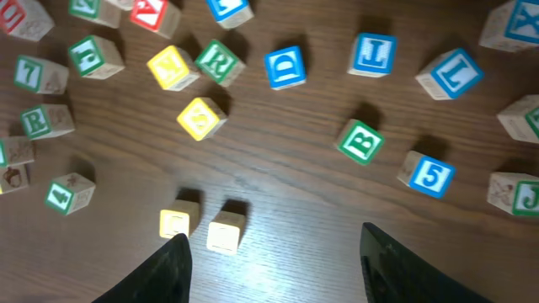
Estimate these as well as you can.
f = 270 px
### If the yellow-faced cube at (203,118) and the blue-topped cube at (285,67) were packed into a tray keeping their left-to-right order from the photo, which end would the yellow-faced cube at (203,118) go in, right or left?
left

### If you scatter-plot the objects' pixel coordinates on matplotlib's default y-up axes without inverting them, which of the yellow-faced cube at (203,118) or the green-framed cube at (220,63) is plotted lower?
the green-framed cube

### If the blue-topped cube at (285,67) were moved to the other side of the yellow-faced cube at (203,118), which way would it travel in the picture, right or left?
left

